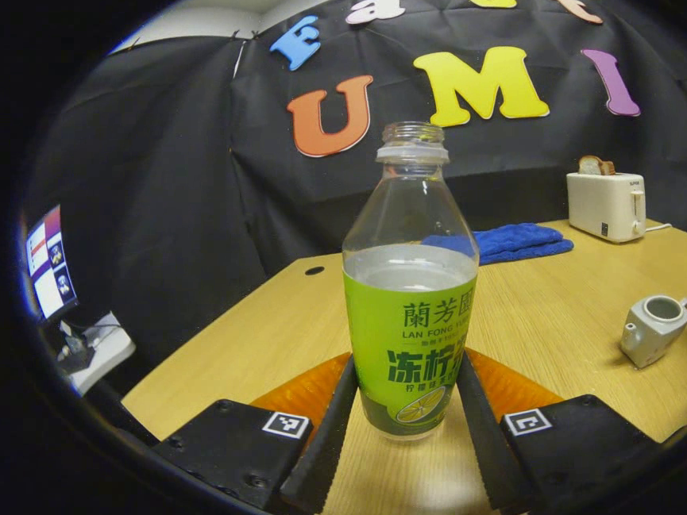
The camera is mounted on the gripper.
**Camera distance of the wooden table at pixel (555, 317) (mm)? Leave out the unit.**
210

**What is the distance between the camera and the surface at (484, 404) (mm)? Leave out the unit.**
76

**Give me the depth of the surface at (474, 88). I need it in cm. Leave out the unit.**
44.8

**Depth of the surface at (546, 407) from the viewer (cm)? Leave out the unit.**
5.4

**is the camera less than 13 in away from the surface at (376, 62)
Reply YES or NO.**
NO

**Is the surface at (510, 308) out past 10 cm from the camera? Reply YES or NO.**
YES

